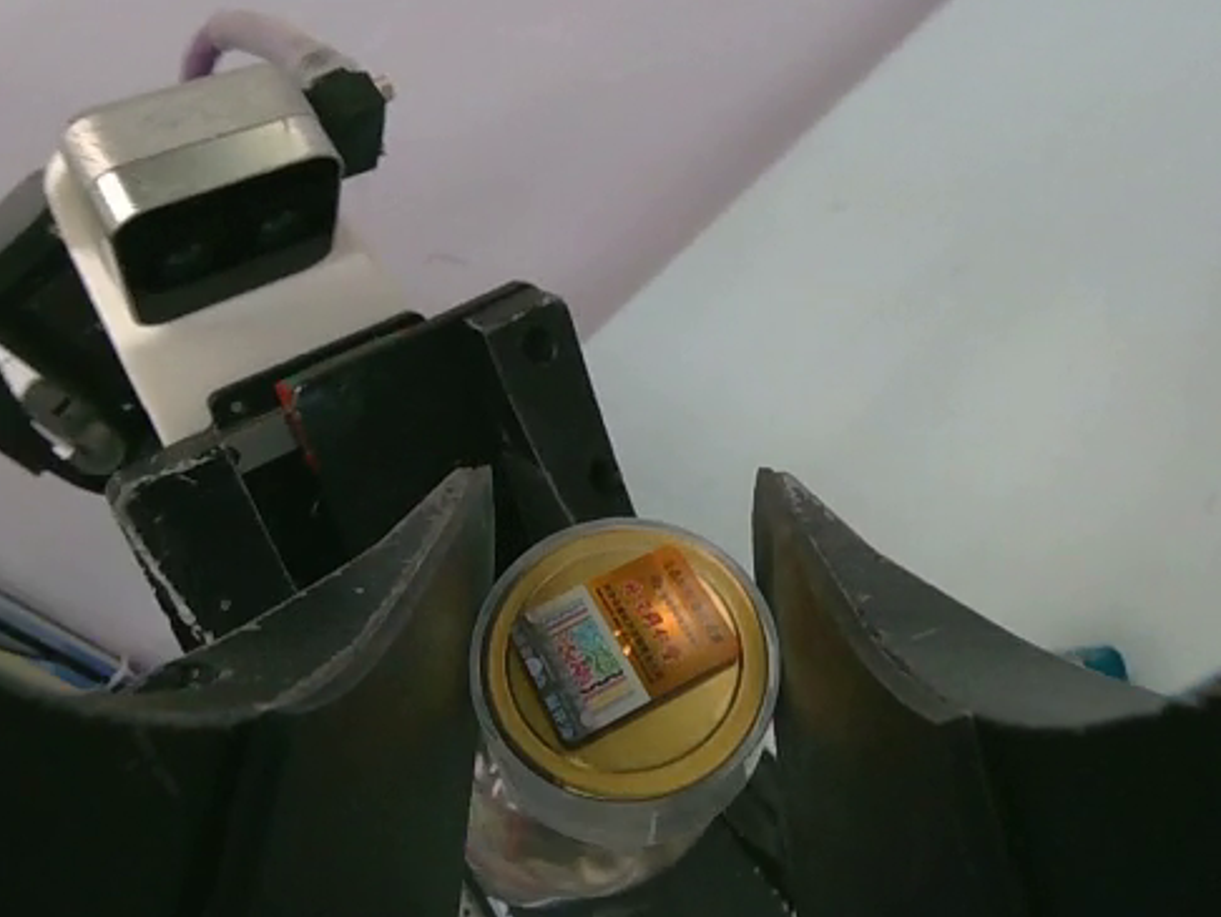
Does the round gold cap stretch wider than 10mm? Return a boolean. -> True
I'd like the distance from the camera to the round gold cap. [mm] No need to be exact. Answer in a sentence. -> The estimated depth of the round gold cap from the camera is 111mm.
